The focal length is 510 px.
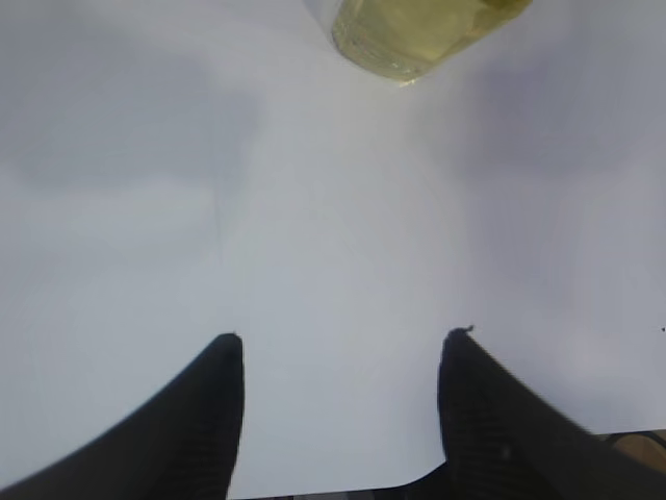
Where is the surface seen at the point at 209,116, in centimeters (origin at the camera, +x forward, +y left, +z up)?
(27.2, 6.5, 6.2)

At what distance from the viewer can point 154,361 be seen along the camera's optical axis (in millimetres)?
281

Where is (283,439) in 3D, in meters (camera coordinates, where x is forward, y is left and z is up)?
(0.297, 0.029, -0.118)

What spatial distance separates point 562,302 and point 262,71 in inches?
8.81

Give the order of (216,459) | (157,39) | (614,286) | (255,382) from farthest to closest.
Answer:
(614,286), (255,382), (157,39), (216,459)

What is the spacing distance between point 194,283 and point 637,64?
0.288m

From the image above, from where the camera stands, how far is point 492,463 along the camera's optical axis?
0.087 m

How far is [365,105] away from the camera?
28.4 cm

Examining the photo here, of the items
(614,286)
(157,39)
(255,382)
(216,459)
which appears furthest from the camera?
(614,286)

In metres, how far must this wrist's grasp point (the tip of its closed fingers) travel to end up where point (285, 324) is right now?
0.173

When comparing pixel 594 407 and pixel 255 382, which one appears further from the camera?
pixel 594 407

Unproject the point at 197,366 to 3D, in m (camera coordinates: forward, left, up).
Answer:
(0.099, 0.026, -0.026)

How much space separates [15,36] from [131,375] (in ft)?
0.597

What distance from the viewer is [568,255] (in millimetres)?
314

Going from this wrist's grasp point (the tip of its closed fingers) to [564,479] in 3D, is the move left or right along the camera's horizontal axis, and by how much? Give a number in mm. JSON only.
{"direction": "right", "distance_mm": 27}

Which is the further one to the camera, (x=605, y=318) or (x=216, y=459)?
(x=605, y=318)

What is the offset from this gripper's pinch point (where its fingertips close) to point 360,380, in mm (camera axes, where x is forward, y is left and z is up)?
(180, -14, -55)

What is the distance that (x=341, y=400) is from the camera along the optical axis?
0.300 m

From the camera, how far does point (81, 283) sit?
0.889 ft

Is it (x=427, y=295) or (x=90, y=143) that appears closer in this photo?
(x=90, y=143)

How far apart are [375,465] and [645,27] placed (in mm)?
305

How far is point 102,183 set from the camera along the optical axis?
10.53 inches

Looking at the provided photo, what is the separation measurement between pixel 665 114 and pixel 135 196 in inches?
12.31

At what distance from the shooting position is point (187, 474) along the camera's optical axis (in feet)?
0.258

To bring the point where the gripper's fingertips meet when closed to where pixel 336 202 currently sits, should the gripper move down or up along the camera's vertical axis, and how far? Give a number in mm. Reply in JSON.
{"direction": "up", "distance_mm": 49}

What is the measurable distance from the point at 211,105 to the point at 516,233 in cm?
19.0

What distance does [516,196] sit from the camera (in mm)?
304
